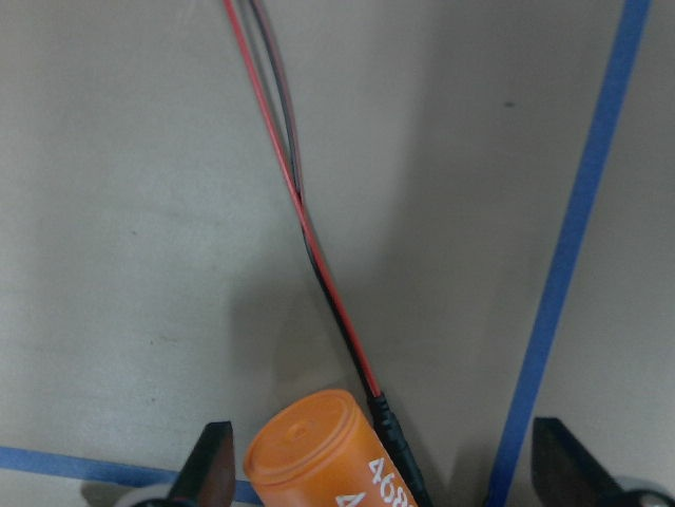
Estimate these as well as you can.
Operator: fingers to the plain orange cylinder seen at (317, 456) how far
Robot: Distance from the claw tips to the plain orange cylinder seen at (317, 456) is estimated at 2.1 centimetres.
